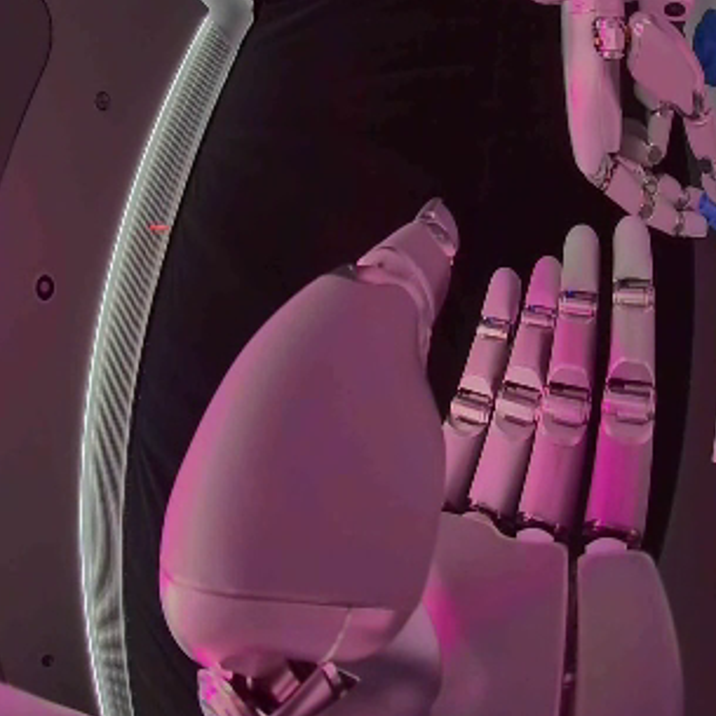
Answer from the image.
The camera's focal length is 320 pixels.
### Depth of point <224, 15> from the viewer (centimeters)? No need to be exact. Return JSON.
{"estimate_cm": 121}

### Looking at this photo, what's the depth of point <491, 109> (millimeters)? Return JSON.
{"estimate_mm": 671}

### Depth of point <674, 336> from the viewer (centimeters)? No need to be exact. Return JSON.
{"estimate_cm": 41}

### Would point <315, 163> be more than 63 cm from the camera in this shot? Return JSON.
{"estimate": true}

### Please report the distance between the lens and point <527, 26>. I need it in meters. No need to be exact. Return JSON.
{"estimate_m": 0.65}

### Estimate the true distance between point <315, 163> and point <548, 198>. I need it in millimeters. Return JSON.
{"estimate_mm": 662}

